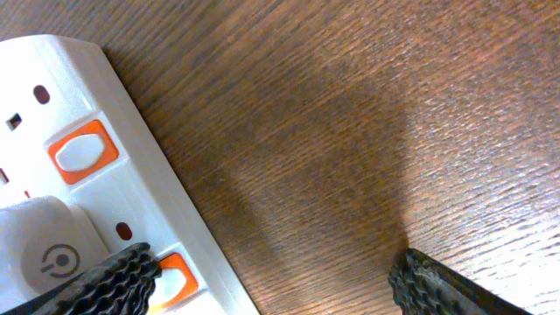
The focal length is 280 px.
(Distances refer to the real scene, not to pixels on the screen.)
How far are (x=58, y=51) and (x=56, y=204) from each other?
0.051m

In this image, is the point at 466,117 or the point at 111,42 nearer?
the point at 466,117

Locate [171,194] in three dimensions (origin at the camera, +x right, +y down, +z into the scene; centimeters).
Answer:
(-3.9, 1.4, 10.5)

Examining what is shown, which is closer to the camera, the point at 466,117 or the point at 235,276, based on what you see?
the point at 466,117

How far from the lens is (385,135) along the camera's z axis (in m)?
0.092

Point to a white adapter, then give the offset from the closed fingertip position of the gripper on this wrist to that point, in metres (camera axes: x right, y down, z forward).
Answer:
(47, 254), offset (-0.061, -0.009, -0.019)

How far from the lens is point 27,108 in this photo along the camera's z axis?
9.6cm

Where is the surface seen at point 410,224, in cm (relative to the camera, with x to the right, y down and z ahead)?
(4.5, 2.3, 9.5)

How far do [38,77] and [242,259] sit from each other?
0.097 meters

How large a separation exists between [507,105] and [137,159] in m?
0.118

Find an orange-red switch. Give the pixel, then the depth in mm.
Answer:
(175,278), 98 mm

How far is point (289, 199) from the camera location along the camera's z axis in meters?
0.105

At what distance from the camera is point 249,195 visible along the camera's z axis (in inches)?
4.28

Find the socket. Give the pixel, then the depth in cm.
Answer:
[78,175], 9.6 cm

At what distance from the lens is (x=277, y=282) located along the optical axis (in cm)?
11.3

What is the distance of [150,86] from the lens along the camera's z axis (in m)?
0.112

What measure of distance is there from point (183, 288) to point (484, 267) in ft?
0.328

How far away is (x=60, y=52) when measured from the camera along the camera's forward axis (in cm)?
9.4

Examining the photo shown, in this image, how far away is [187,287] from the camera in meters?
0.098
